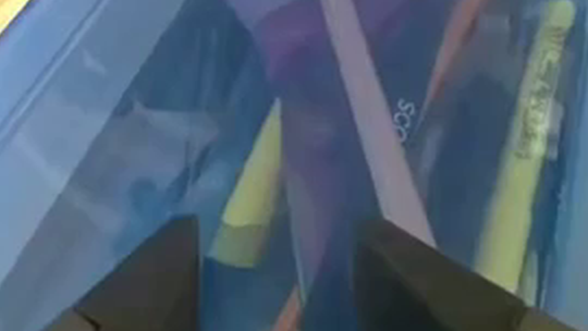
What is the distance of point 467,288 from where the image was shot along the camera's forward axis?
0.082 meters

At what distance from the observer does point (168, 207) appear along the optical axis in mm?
176

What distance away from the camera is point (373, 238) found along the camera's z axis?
9.8 centimetres

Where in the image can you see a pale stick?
(364, 101)

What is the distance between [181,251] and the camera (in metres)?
0.089

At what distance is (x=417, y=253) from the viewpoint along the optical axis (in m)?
0.092
